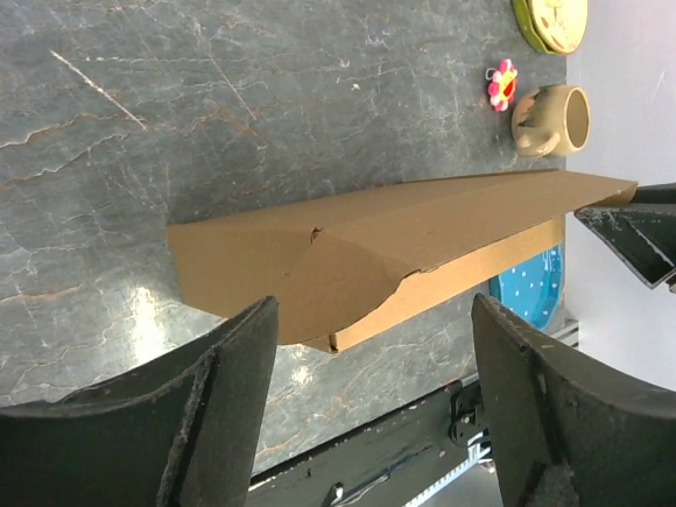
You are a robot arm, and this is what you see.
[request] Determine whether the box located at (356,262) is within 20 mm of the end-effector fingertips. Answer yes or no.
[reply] No.
